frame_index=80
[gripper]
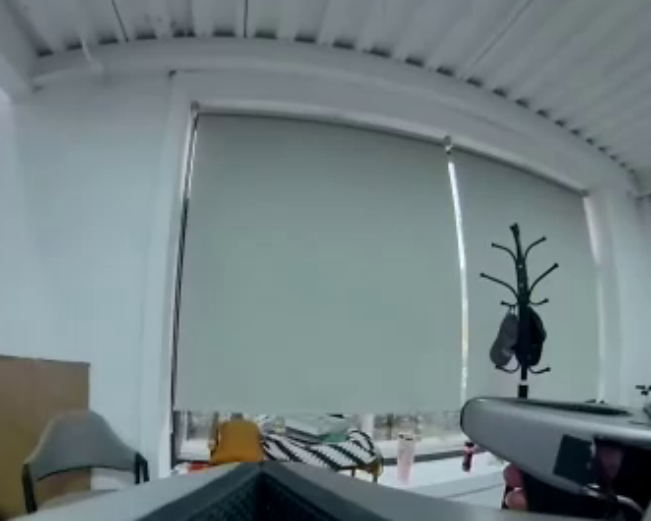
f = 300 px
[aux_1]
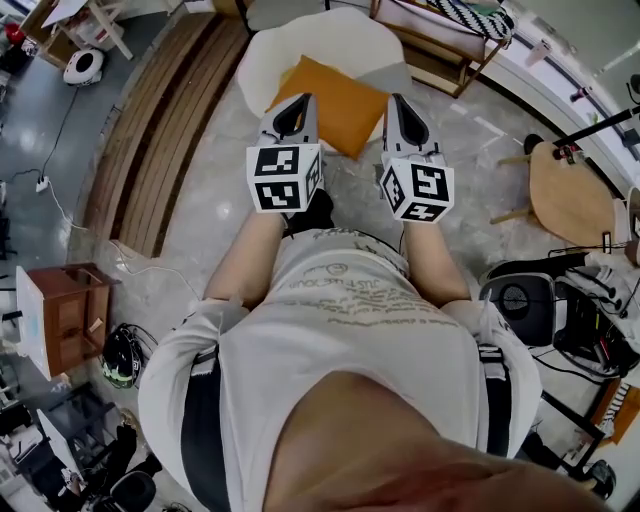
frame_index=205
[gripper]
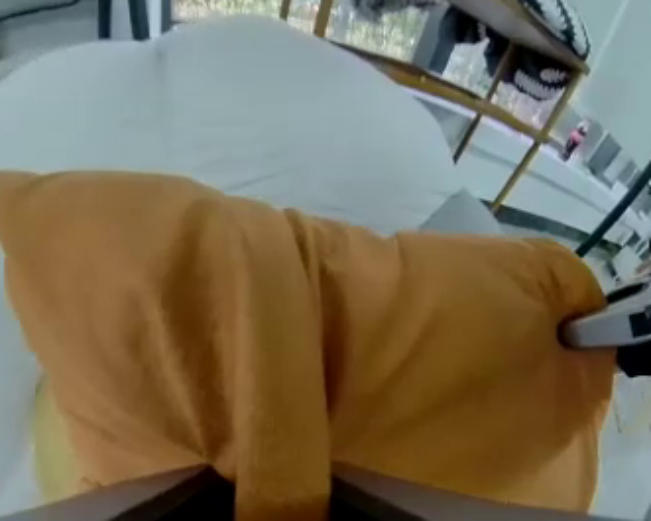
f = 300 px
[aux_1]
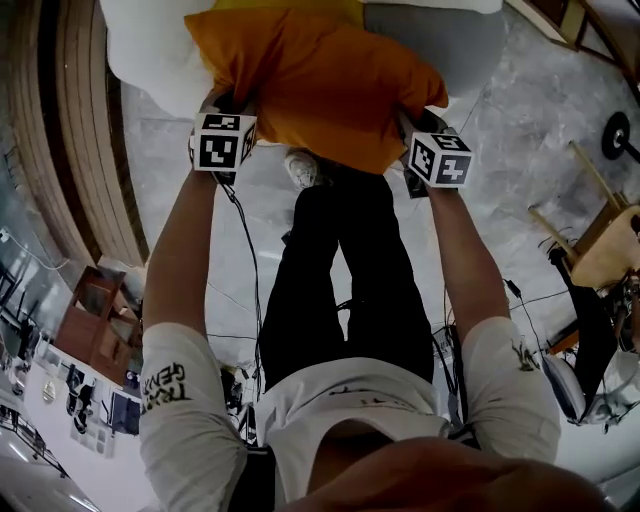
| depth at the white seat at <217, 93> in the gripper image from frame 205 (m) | 0.34 |
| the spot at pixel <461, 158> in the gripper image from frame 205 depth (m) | 1.10 |
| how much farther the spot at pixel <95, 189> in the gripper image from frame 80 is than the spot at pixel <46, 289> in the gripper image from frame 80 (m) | 0.21 |
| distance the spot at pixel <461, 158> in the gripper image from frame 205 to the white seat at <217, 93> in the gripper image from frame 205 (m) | 1.00 |
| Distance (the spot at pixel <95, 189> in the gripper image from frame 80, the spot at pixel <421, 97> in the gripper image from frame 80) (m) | 2.10 |
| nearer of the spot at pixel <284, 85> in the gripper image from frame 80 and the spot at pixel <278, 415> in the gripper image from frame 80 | spot at pixel <278, 415> in the gripper image from frame 80 |
